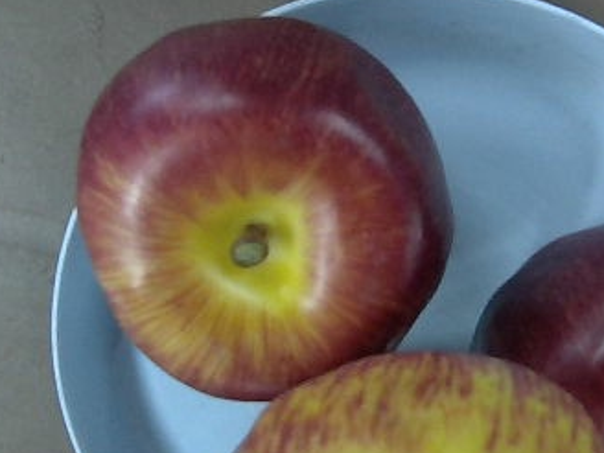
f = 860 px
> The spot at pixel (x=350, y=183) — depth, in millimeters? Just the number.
154
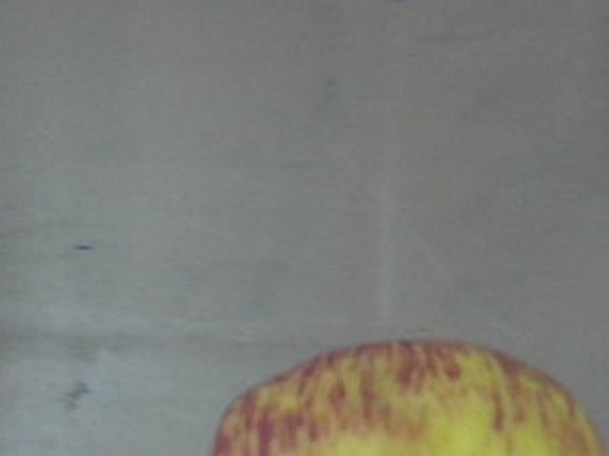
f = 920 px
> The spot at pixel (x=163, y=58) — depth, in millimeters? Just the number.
354
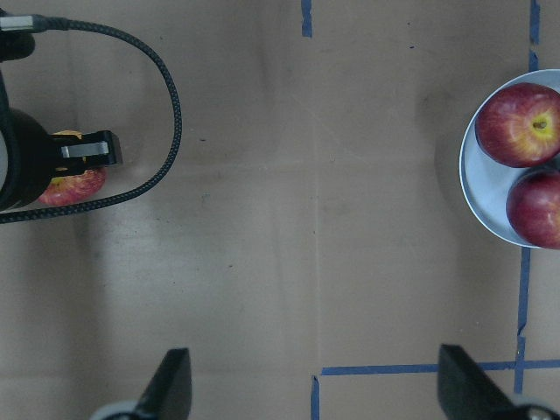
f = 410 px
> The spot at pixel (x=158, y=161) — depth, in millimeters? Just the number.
439
